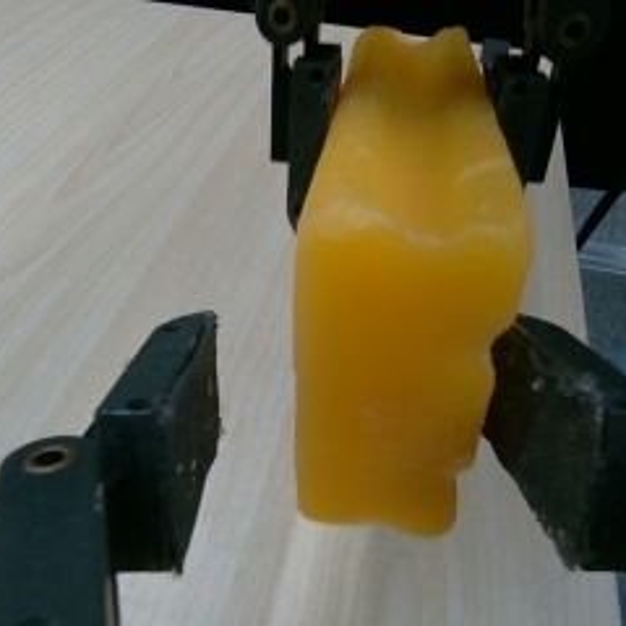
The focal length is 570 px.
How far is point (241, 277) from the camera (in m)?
0.252
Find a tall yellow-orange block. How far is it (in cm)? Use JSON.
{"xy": [413, 230], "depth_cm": 7.2}
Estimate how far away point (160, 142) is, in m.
0.329
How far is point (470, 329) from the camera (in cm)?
7.7
